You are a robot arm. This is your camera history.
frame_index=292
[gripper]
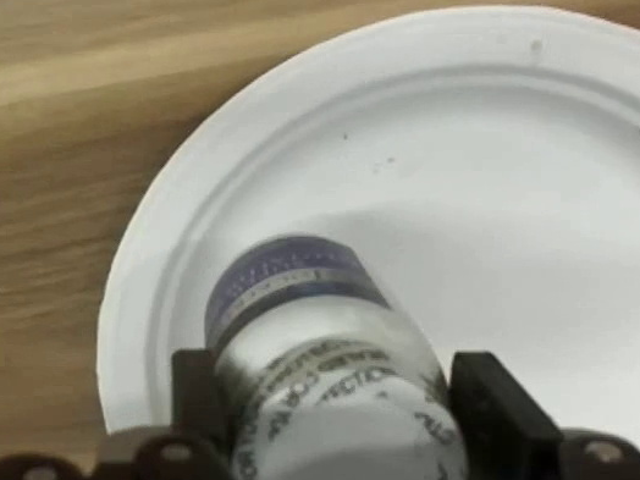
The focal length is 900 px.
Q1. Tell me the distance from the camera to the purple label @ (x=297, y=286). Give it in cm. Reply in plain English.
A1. Estimated at 18.0cm.

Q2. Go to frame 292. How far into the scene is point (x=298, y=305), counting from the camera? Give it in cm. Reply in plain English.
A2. I'd say 16.9cm.

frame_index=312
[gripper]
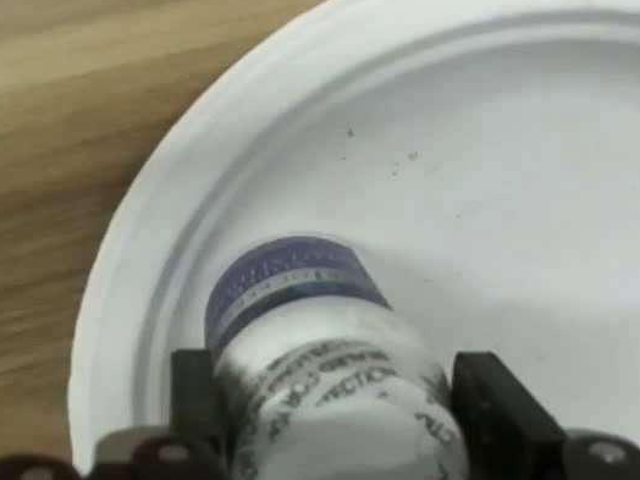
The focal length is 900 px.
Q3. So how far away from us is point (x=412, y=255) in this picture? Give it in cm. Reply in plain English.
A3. Point (x=412, y=255) sits about 22.7cm away.

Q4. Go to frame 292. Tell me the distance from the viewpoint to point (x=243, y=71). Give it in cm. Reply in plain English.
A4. That's 26.6cm.

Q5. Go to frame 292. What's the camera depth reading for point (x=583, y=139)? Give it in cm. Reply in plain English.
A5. It's 27.8cm away.

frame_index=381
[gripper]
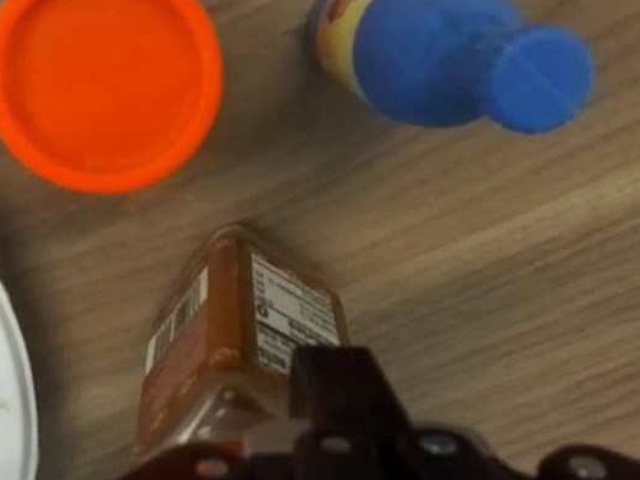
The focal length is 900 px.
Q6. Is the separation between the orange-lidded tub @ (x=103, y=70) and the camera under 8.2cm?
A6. no

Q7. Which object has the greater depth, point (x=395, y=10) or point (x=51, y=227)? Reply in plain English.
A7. Point (x=51, y=227) is deeper.

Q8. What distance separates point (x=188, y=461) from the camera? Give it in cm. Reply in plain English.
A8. Depth: 11.7cm.

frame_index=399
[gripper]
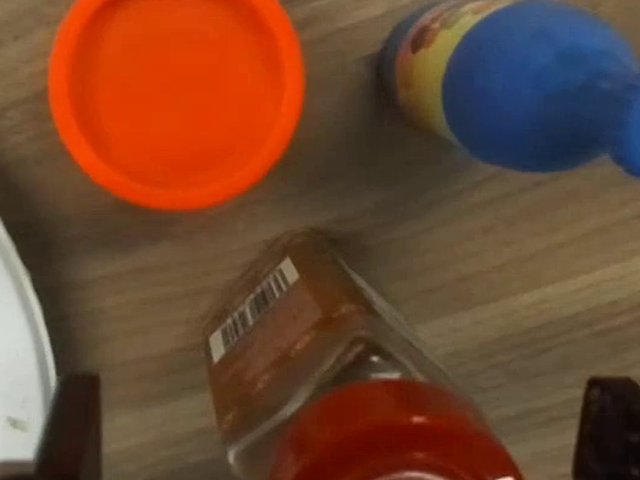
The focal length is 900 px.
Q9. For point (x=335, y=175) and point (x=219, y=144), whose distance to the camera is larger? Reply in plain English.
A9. It's point (x=335, y=175).

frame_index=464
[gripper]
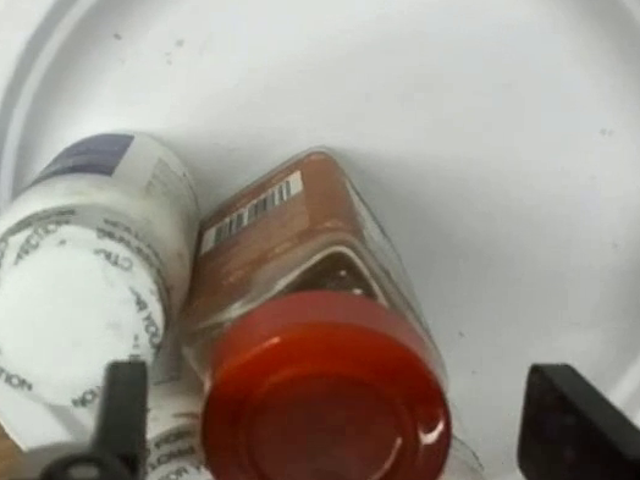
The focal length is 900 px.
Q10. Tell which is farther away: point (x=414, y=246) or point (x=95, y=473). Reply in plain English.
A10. Point (x=414, y=246), it's more distant.

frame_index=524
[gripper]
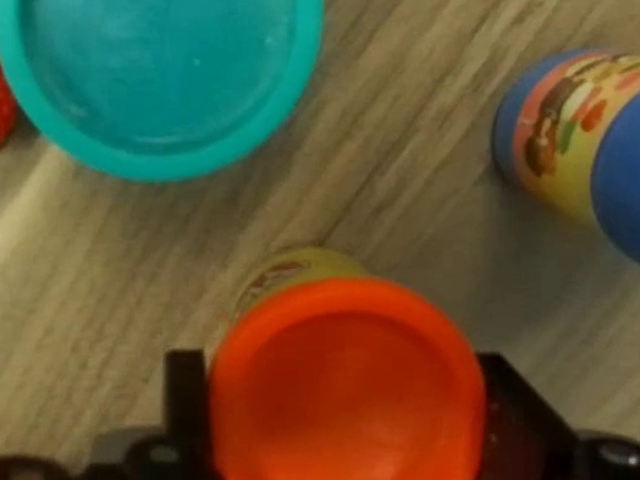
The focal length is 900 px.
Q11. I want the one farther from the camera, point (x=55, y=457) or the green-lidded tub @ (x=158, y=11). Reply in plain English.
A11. I'd go with point (x=55, y=457).

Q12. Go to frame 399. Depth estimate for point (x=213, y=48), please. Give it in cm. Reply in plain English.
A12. Its depth is about 18.0cm.

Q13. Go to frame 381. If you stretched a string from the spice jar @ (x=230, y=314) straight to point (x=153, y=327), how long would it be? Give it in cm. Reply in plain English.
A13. 7.8cm

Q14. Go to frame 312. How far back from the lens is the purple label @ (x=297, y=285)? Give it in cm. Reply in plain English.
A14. Approximately 18.3cm.

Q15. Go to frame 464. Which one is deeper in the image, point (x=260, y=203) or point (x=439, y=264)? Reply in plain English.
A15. The more distant is point (x=439, y=264).

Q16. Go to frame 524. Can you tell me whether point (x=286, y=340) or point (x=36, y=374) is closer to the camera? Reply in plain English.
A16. It's point (x=286, y=340).

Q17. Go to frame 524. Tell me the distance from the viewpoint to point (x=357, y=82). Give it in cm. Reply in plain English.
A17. It's about 19.7cm away.

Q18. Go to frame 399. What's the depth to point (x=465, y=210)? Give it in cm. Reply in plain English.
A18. It's 25.4cm away.

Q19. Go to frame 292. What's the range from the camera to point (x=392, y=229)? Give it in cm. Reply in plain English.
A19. The camera is 28.6cm from point (x=392, y=229).

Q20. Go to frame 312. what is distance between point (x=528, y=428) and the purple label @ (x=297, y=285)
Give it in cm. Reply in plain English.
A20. Just about 5.8cm.

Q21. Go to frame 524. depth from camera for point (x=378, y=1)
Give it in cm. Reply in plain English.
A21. Roughly 19.3cm from the viewpoint.

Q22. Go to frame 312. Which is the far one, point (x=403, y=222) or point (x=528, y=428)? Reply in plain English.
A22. Point (x=403, y=222) is the farther one.

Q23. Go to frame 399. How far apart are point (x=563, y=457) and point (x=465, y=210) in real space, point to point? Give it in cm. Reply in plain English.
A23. I get 8.4cm.

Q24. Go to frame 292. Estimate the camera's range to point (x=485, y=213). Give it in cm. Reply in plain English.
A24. Around 28.7cm.

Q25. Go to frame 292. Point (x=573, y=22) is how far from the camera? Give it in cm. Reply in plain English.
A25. 25.1cm.

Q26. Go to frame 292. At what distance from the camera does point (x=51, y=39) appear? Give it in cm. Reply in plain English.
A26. It's roughly 25.6cm from the lens.

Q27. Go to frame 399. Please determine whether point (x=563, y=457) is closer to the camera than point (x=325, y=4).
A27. no

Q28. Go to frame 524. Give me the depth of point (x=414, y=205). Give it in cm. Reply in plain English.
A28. It's 20.6cm away.

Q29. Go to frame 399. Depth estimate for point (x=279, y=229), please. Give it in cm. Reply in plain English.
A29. Approximately 24.7cm.

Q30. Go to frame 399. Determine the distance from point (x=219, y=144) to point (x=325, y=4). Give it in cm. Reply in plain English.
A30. Somewhere around 6.6cm.

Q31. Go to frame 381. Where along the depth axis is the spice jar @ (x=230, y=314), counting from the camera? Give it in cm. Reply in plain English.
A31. About 19.1cm from the camera.

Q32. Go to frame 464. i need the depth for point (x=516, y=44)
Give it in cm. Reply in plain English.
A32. 24.0cm from the camera.

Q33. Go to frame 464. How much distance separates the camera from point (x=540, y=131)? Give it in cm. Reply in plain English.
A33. It's about 24.8cm away.

